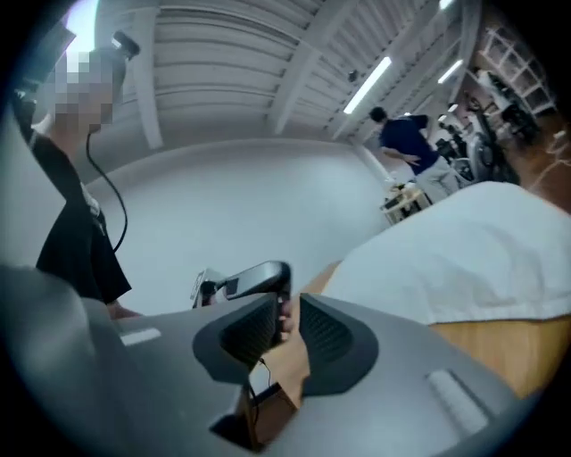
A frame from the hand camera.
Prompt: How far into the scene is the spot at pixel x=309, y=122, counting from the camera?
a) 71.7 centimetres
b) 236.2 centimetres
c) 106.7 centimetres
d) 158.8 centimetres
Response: b

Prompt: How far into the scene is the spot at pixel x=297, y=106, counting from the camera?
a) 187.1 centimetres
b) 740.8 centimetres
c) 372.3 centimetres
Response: a

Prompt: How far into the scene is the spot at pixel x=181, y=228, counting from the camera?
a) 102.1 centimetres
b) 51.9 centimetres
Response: a

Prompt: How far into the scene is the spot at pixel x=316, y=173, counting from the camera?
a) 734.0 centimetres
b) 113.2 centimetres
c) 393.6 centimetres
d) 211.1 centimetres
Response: d

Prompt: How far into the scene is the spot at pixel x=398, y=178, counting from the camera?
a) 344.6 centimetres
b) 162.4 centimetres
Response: a

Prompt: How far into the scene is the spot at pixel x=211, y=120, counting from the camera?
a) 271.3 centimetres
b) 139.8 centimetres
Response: b

